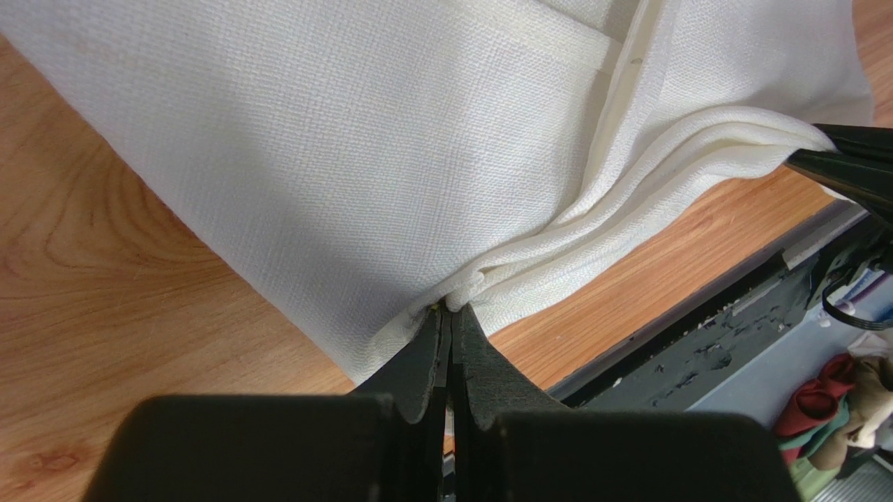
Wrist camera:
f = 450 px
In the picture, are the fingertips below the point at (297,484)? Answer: No.
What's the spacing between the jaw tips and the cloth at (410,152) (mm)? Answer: About 58mm.
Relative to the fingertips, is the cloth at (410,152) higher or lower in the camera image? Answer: Higher.
